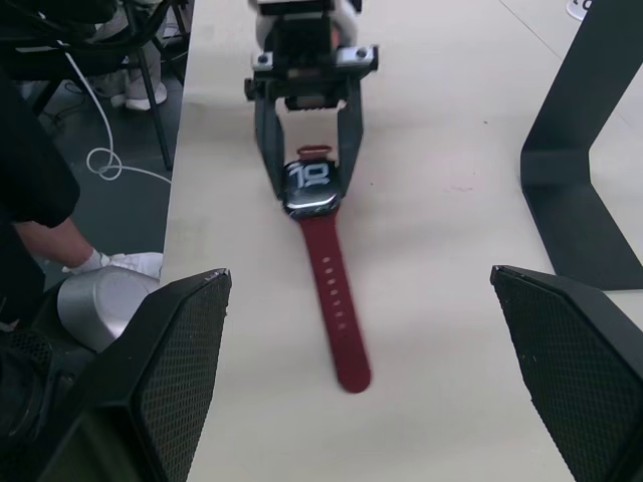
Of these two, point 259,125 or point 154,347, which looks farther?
point 259,125

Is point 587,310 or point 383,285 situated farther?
point 383,285

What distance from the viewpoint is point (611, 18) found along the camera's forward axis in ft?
0.70

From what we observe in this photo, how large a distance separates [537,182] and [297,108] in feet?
0.60

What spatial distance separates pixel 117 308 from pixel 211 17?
14.35 inches

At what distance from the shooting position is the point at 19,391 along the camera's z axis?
27.0 cm

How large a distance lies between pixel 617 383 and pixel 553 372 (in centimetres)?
1.7

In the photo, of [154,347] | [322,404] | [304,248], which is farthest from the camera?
[304,248]

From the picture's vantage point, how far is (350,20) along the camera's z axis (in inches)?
9.40

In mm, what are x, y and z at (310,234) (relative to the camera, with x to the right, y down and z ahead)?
(-8, -4, 242)

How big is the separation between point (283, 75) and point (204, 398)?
0.20 meters

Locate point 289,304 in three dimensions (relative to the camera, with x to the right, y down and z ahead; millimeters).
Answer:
(-20, 39, 244)

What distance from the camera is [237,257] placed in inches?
10.55

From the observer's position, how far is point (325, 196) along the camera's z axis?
0.22 meters

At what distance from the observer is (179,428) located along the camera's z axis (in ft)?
0.22

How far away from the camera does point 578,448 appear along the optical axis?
0.229 feet

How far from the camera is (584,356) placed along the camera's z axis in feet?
0.22

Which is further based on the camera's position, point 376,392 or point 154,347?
point 376,392

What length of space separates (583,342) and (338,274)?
178mm

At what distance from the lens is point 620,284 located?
241 millimetres

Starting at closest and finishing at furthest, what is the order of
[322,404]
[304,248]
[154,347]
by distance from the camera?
1. [154,347]
2. [322,404]
3. [304,248]

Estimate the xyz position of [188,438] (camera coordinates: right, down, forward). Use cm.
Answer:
(-2.4, 3.5, 7.2)

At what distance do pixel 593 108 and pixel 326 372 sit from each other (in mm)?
240
